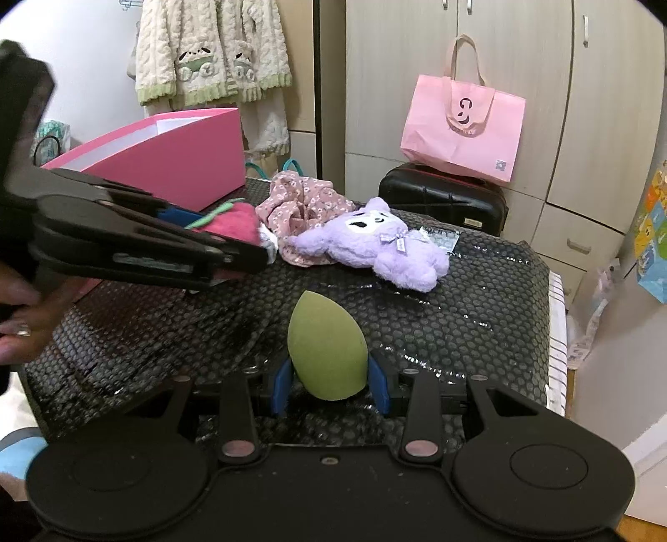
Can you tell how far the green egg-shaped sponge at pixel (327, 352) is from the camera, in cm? 13.2
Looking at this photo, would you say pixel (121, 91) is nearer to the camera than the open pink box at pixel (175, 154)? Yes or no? No
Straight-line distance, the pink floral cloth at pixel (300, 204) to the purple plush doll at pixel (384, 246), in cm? 9.2
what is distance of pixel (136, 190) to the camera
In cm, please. 17.9
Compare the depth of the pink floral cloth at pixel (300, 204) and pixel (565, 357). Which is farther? pink floral cloth at pixel (300, 204)
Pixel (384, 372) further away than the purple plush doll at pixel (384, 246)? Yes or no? No
